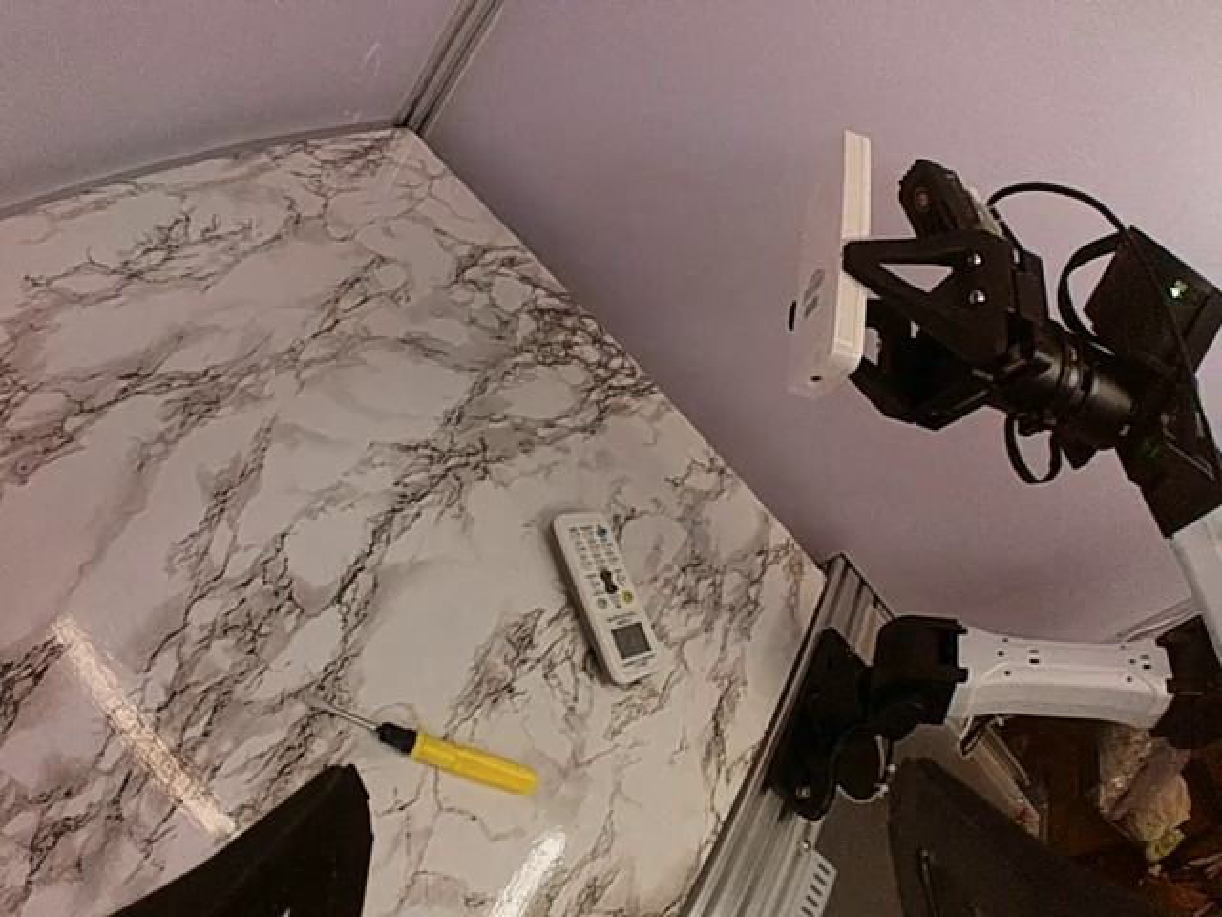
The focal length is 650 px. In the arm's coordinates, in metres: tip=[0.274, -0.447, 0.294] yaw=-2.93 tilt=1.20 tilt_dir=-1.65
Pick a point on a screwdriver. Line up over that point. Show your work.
Screwdriver: at (478, 765)
Going straight down, the gripper lands at: (313, 854)
Gap right in the image ≈ 0.084 m
Gap up in the image ≈ 0.068 m
Image right, in the arm's axes = (cos(yaw), sin(yaw)) = (cos(-2.93), sin(-2.93)) = (-0.978, -0.210)
Image up, in the arm's axes = (-sin(yaw), cos(yaw)) = (0.210, -0.978)
Move = gap right · image right + gap up · image up = 0.084 · (-0.978, -0.210) + 0.068 · (0.210, -0.978) = (-0.068, -0.084) m
New position = tip + move = (0.274, -0.447) + (-0.068, -0.084) = (0.206, -0.531) m
Length of the move = √((-0.068)² + (-0.084)²) = 0.108 m
Already lined up (within 0.02 m)? 0.108 ≥ 0.02, so no
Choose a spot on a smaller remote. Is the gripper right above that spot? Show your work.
Smaller remote: at (608, 600)
Going straight down, the gripper lands at: (313, 854)
Gap right in the image ≈ 0.166 m
Gap up in the image ≈ 0.198 m
Image right, in the arm's axes = (cos(yaw), sin(yaw)) = (cos(-2.93), sin(-2.93)) = (-0.978, -0.210)
Image up, in the arm's axes = (-sin(yaw), cos(yaw)) = (0.210, -0.978)
Move = gap right · image right + gap up · image up = 0.166 · (-0.978, -0.210) + 0.198 · (0.210, -0.978) = (-0.121, -0.229) m
New position = tip + move = (0.274, -0.447) + (-0.121, -0.229) = (0.153, -0.676) m
Length of the move = √((-0.121)² + (-0.229)²) = 0.259 m
Lined up (within 0.02 m)? 0.259 ≥ 0.02, so no
